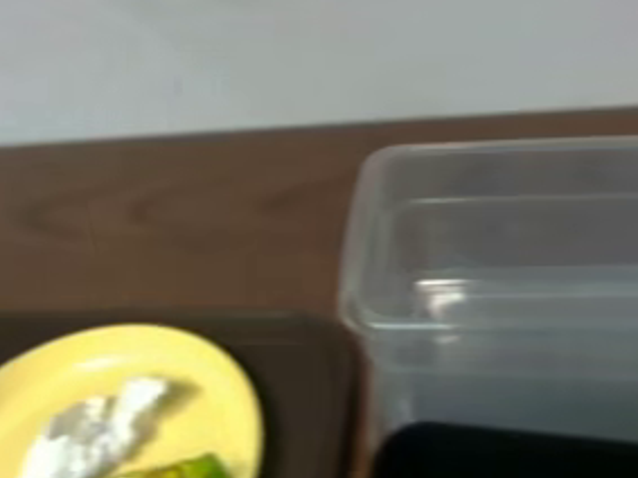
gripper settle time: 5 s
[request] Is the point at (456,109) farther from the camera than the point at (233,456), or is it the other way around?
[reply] the point at (456,109)
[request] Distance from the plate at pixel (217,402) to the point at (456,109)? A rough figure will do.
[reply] roughly 323 mm
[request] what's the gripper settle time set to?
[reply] The gripper settle time is 5 s.
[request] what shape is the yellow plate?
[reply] round
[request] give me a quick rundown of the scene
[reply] A yellow plate sits on a dark tray at the lower left, holding a crumpled silvery-white item and part of something green. To the right is an empty-looking clear plastic bin. Both are on a brown surface with a pale wall behind, and the image is blurry.
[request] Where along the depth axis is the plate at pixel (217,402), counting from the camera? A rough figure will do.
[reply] roughly 398 mm
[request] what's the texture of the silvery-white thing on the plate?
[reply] crumpled, wrinkled
